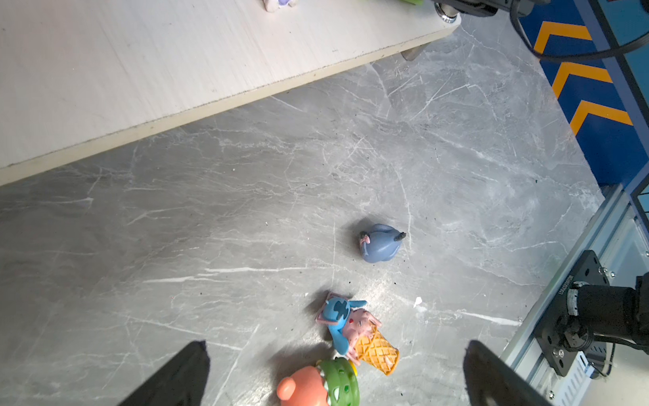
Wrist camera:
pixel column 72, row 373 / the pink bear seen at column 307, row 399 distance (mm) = 154
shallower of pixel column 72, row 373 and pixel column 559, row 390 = pixel column 72, row 373
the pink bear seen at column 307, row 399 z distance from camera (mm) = 193
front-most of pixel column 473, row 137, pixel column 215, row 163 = pixel column 215, row 163
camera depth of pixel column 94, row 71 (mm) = 156
